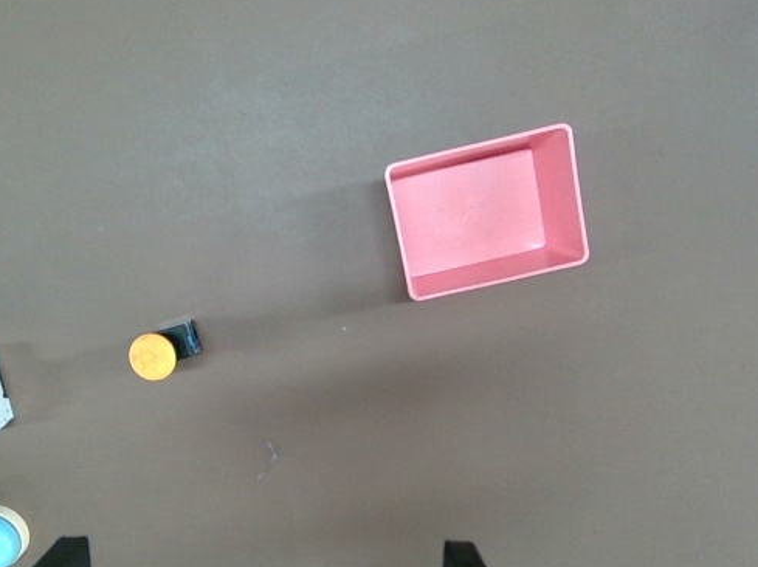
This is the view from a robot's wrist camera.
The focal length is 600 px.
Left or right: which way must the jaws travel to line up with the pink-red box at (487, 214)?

right

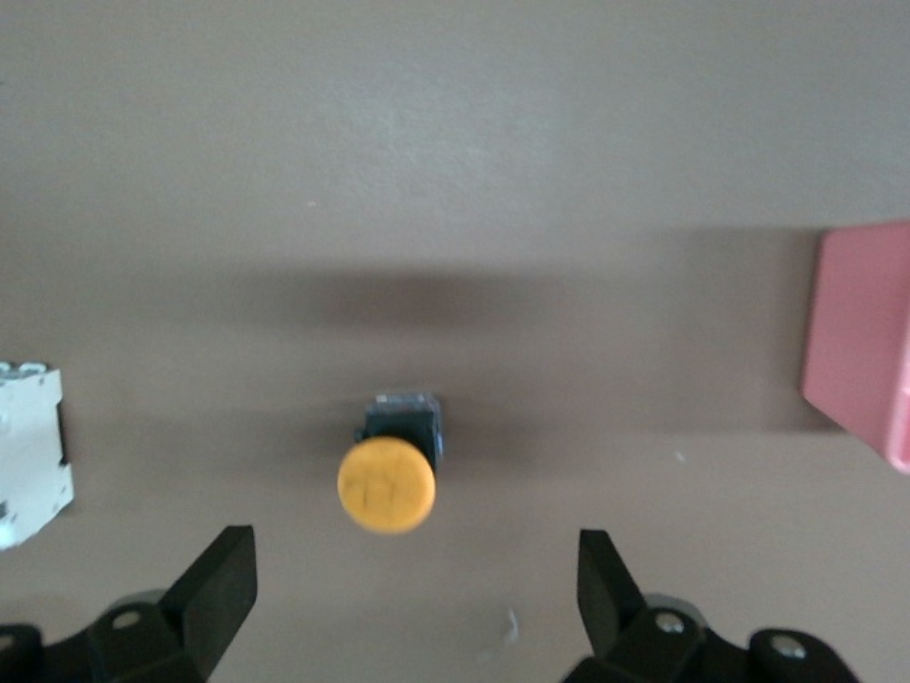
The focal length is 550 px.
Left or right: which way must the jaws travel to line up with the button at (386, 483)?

left

